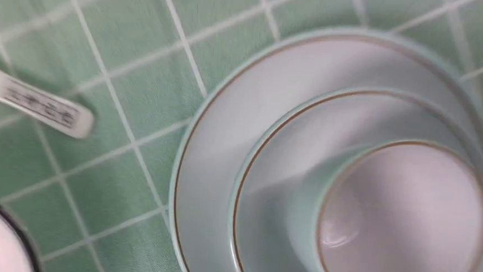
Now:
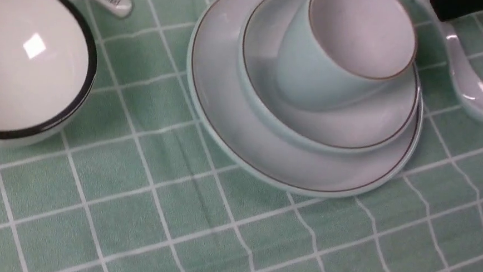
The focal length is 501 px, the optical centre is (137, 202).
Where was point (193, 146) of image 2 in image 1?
out of view
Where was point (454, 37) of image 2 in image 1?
out of view
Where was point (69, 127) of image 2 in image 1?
out of view
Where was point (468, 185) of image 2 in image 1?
out of view
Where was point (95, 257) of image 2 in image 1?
out of view
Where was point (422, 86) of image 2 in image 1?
out of view
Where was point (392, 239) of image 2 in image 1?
out of view
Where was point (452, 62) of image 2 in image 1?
out of view
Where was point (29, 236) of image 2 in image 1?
out of view
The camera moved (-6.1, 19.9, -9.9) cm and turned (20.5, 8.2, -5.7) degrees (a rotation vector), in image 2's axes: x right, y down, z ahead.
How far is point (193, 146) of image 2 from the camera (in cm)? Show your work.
Same point in image 1: out of view, so can't triangulate
Estimated depth ≈ 35.6 cm
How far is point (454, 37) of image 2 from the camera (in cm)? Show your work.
Same point in image 1: out of view, so can't triangulate
Estimated depth ≈ 43.3 cm
